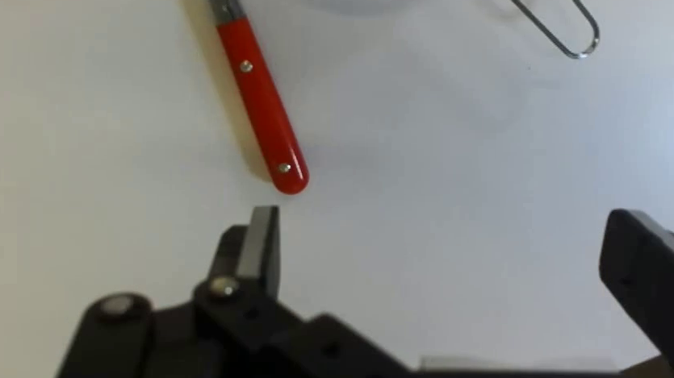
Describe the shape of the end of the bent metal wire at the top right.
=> A narrow, rounded loop
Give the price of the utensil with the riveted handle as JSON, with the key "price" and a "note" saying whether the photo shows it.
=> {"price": null, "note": "The photo can't tell what the utensil cost."}
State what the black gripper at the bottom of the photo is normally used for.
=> It is used for grasping and holding objects.
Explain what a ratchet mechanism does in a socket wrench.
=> It lets the handle swing back freely while turning the fastener in only one direction.
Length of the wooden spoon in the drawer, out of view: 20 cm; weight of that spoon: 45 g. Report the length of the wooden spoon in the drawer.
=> 20 cm
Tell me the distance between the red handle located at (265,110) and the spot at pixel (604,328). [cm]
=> 22.1 cm
